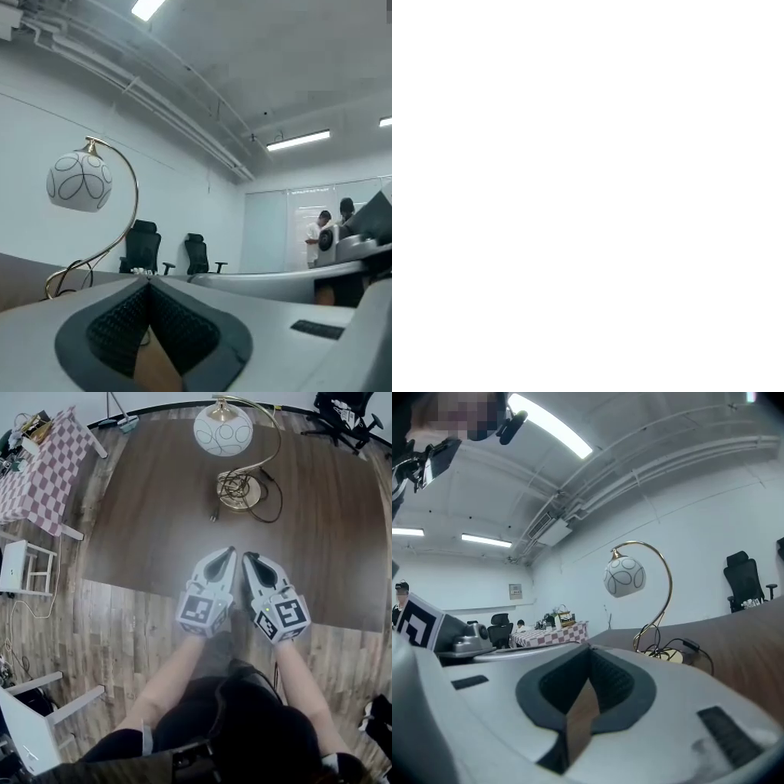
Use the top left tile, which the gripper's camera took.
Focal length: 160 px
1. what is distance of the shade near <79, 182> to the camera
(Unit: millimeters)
210 millimeters
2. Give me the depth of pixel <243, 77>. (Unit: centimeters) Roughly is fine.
248 centimeters
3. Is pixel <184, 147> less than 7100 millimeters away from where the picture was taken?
Yes
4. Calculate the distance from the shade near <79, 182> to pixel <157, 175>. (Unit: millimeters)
2304 millimeters
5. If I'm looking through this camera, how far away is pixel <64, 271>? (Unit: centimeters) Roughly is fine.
22 centimeters
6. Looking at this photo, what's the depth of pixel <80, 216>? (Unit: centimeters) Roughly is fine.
151 centimeters
